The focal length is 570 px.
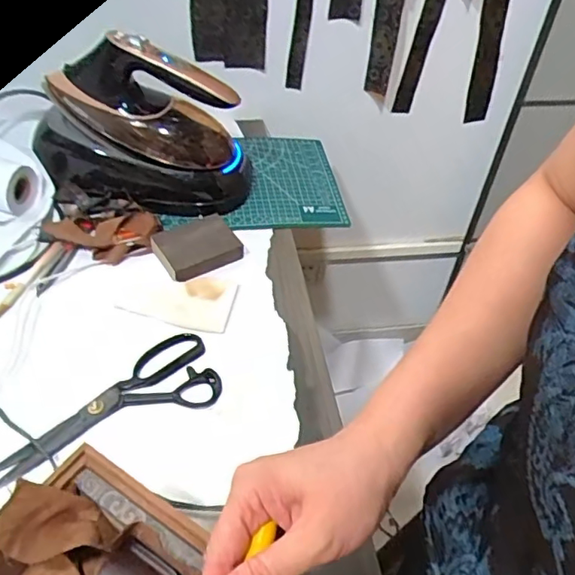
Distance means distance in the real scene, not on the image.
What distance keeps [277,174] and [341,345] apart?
82.9 cm

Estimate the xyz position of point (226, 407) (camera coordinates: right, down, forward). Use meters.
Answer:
(-0.067, 0.132, 0.632)

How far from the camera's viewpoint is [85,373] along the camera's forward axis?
744mm

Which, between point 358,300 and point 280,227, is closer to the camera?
point 280,227

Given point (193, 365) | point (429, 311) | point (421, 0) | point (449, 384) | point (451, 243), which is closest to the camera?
point (449, 384)

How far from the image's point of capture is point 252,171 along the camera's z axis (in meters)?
0.987

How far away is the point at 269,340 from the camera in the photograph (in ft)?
2.191

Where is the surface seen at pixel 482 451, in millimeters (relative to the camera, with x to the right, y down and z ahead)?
(142, 120, 419)

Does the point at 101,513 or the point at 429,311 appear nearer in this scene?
the point at 101,513

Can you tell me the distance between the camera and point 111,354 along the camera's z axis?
0.741m

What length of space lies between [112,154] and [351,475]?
67.9 cm

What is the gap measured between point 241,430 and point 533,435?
16.75 inches

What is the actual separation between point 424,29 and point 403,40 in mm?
67

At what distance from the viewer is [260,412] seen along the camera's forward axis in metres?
0.624

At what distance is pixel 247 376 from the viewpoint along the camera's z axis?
2.133ft

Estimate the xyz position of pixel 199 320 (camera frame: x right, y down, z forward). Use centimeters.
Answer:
(-11.0, 4.2, 71.7)

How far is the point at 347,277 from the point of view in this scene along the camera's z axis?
1.552m

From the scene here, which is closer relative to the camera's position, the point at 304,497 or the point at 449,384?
the point at 304,497

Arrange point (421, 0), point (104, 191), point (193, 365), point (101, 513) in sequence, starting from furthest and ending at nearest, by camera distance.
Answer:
point (421, 0) > point (104, 191) > point (193, 365) > point (101, 513)

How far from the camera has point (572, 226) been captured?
34.8 centimetres

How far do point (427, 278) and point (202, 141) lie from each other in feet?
3.120

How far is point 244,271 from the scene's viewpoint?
790mm

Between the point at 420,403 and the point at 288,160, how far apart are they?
794 mm
